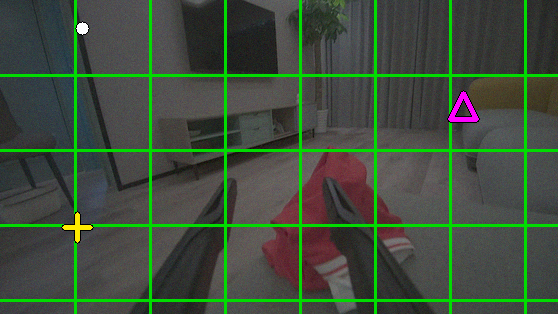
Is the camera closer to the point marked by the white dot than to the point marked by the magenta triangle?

Yes.

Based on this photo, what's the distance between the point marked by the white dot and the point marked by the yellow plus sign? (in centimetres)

Estimated: 127 cm.

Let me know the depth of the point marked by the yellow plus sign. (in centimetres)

It's about 116 cm away.

